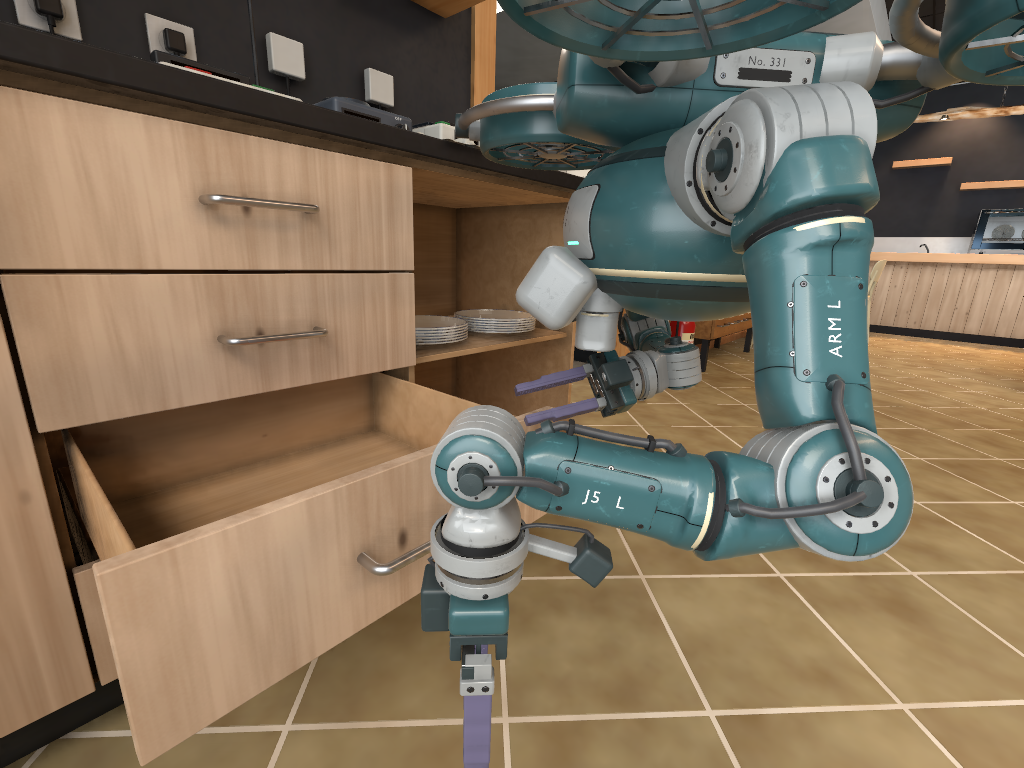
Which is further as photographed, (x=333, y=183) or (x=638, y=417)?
(x=638, y=417)

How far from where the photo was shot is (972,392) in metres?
2.816

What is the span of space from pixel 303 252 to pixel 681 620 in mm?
978

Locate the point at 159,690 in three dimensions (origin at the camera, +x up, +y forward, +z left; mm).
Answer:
(-244, 371, 281)

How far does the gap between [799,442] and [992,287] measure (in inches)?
253.00

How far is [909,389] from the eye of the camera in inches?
111.54

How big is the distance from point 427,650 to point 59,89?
941 mm

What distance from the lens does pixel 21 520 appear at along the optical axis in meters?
0.547

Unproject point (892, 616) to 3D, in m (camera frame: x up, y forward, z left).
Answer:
(-0.485, 0.971, -0.793)

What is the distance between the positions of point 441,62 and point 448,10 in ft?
0.434

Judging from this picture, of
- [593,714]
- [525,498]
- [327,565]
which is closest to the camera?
[525,498]

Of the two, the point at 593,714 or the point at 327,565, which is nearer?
the point at 327,565

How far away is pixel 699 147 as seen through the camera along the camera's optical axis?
0.384 m

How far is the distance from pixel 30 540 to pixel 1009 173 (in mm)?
8844

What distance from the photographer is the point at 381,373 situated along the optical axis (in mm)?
977

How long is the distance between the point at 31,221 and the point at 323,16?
3.357 feet

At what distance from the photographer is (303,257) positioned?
730mm

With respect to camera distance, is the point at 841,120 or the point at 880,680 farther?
the point at 880,680

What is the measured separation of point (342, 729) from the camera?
0.702 meters

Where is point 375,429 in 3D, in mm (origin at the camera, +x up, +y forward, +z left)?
(-101, 1030, 302)

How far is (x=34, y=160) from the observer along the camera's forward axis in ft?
1.634

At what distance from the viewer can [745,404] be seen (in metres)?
2.411

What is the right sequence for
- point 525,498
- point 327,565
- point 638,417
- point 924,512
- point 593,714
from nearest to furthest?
point 525,498
point 327,565
point 593,714
point 924,512
point 638,417
